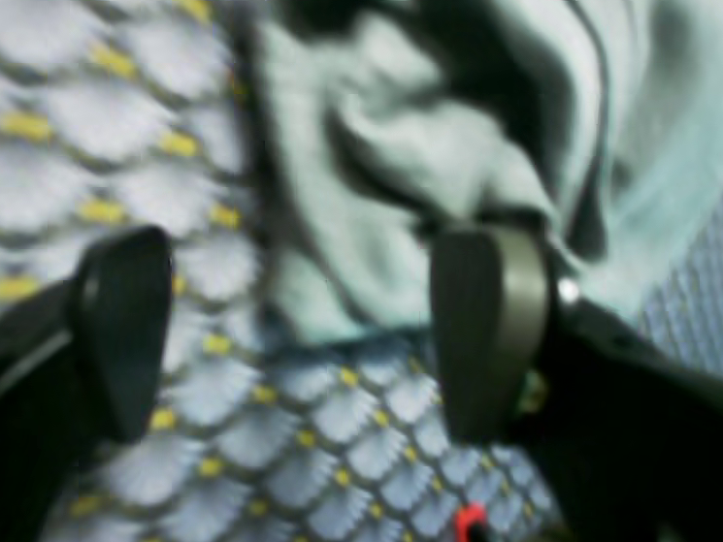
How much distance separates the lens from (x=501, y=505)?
0.28 metres

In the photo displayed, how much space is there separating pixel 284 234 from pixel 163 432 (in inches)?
2.85

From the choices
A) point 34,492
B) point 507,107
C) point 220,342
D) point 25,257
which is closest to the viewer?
point 34,492

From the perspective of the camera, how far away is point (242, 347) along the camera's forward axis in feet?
0.55

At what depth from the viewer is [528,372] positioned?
88mm

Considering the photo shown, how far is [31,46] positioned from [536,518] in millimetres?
315

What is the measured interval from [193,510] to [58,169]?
109mm

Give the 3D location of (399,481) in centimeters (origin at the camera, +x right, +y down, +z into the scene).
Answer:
(1.6, 9.0, 22.3)

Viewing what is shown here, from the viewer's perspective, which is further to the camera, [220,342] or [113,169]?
[220,342]

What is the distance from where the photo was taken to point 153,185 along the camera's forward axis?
0.14 m

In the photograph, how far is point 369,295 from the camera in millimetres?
177

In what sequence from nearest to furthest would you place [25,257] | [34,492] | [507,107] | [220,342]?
[34,492] < [25,257] < [220,342] < [507,107]

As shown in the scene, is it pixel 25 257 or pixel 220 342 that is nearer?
pixel 25 257

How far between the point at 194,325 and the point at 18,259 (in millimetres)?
51

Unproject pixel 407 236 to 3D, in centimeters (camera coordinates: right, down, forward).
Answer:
(1.5, -1.2, 18.3)

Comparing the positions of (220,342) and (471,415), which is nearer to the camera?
(471,415)

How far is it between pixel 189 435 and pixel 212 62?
0.11 m

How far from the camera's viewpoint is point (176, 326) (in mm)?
152

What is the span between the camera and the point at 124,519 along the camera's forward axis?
0.470ft

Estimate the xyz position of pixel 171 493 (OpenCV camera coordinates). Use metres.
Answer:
(-0.058, 0.068, 0.153)

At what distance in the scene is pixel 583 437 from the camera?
8.2 centimetres

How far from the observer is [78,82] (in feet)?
0.43
